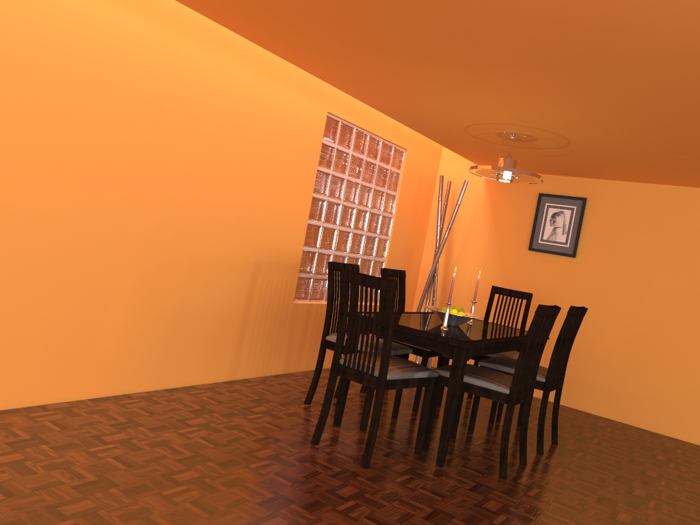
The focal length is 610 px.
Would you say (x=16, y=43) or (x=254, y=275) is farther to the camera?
(x=254, y=275)

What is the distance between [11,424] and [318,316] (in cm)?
214

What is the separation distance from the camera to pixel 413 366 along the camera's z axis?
2.78 metres

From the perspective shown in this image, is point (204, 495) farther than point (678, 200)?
No

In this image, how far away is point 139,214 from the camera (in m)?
2.84

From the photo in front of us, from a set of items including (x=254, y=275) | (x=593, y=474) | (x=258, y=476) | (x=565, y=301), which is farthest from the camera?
(x=565, y=301)

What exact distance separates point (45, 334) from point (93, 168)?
2.41 ft

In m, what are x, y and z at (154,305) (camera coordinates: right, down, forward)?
(-0.97, 0.22, 3.01)

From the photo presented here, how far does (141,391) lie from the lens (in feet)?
9.94

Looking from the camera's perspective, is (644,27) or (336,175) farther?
(336,175)

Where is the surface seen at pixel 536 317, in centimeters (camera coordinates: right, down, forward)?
(83, 25, 270)

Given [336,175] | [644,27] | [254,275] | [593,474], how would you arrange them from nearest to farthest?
[644,27] < [593,474] < [254,275] < [336,175]

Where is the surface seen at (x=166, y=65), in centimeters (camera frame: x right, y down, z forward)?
(-86, -92, 283)

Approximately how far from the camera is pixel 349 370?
267cm

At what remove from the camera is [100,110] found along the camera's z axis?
2598 millimetres

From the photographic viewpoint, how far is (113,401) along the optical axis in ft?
9.22

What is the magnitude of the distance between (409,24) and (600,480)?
2.29 metres

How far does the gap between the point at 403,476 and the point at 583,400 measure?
96.8 inches

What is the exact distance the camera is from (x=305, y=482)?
2.29 m

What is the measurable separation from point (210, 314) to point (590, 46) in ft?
7.46

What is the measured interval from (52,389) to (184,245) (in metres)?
0.91

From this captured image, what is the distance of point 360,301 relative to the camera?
264 centimetres

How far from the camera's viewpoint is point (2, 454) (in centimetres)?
207
